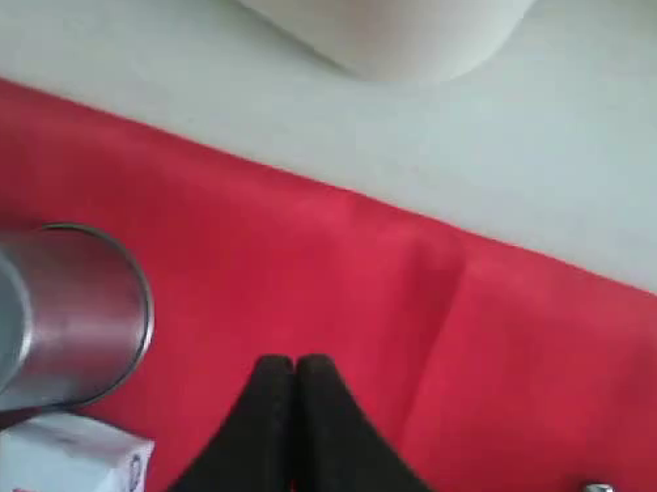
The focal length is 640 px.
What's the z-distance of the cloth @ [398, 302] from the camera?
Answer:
About 26 centimetres
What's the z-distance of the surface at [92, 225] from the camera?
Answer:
About 27 centimetres
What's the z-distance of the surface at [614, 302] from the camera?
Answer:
About 25 centimetres
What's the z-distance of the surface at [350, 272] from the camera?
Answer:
About 26 centimetres
